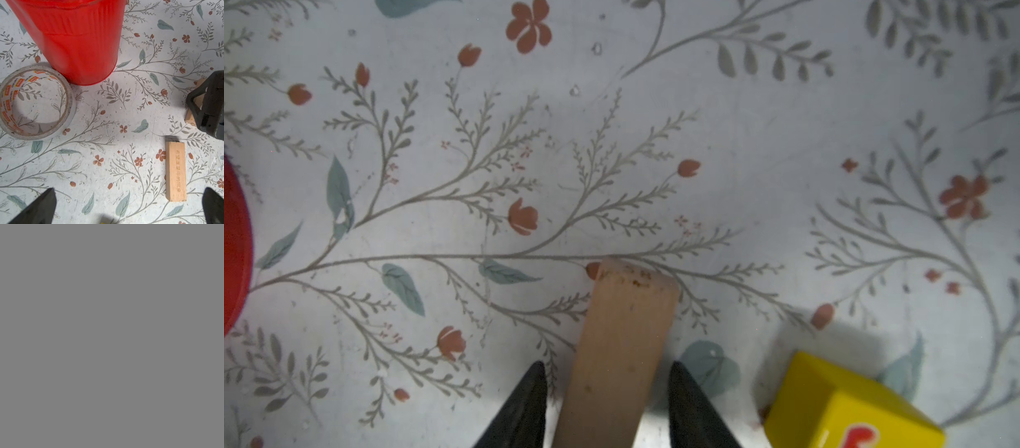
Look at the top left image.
Q1. how far in front of the tool tip is the tape roll at (34,103), along the approach
A1. ~132 millimeters

Q2. how far left or right do the fingers have to go to be in line with the tape roll at (34,103)
A2. 131 millimeters left

Q3. Tell me the up/down offset of the tape roll at (34,103) relative to the end effector's line of sight in the wrist image.
A3. 5 millimeters up

